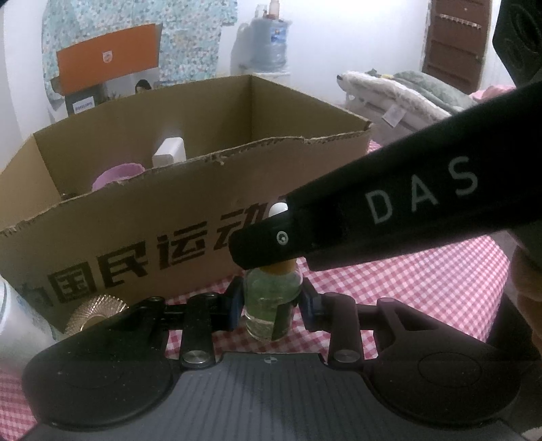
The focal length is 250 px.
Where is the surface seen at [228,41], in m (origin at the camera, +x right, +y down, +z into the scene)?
(-0.300, -1.221, 1.376)

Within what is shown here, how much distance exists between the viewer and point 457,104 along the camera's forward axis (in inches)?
23.19

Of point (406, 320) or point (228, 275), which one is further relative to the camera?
point (228, 275)

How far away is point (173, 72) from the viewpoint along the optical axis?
1346 mm

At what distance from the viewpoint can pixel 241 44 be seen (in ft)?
4.663

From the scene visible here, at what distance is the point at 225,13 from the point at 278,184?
5.719 ft

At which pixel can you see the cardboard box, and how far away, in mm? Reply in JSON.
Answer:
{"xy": [190, 237], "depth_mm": 145}

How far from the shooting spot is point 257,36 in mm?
1306

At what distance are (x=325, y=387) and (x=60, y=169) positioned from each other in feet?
1.116

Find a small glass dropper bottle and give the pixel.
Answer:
(271, 305)

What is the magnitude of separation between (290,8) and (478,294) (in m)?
1.971

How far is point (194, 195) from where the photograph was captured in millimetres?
127

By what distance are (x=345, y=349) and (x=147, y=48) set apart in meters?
1.108

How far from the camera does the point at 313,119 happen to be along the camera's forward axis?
218 millimetres

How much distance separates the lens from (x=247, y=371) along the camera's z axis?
0.188 ft

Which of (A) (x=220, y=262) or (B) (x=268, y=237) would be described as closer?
(B) (x=268, y=237)

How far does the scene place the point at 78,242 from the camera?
104mm

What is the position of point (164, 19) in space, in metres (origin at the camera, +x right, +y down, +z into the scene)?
(-0.664, -1.254, 1.076)
